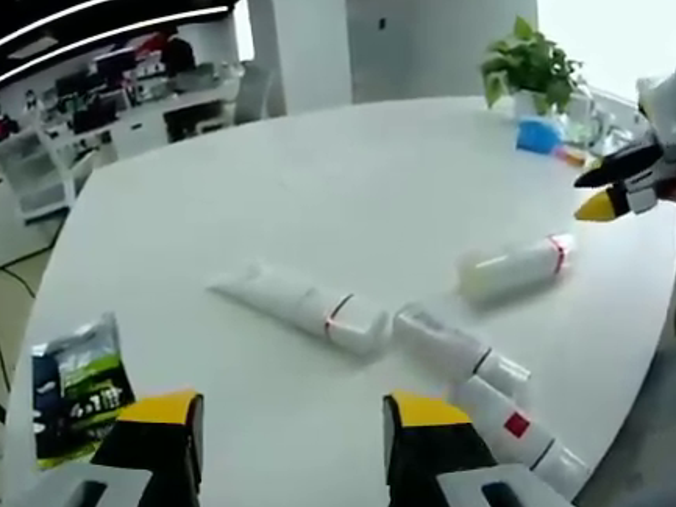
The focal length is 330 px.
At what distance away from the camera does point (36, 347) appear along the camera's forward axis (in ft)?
0.80

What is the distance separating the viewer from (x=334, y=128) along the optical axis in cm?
90.3

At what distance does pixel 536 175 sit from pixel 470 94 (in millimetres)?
2427

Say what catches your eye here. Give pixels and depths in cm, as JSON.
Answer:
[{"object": "long tube", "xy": [302, 304], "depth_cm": 28.0}, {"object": "white oval table", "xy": [308, 184], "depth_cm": 55.5}, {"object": "green packet", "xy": [78, 375], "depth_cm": 22.5}, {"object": "red-banded bottle", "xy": [514, 269], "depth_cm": 29.4}, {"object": "potted plant", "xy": [531, 66], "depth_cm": 78.9}]

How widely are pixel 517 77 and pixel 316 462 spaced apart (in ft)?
3.79

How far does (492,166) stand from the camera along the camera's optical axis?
2.036ft

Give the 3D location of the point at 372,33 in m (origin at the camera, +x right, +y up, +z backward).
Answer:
(0.451, 2.415, -3.077)

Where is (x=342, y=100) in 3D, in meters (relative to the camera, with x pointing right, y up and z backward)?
(0.075, 1.482, -2.990)

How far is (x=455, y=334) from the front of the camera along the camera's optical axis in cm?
23.9

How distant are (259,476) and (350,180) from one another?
480mm

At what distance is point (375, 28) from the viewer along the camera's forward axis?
9.899ft

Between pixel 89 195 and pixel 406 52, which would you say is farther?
pixel 406 52

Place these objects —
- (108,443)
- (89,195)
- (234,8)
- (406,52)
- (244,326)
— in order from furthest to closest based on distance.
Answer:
(234,8) → (406,52) → (89,195) → (244,326) → (108,443)

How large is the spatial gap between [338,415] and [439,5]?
328.0cm

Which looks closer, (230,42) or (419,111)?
(419,111)

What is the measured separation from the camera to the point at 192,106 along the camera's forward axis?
2208 mm

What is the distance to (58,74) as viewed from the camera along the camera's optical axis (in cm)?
293.9

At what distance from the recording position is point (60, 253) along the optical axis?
16.20 inches
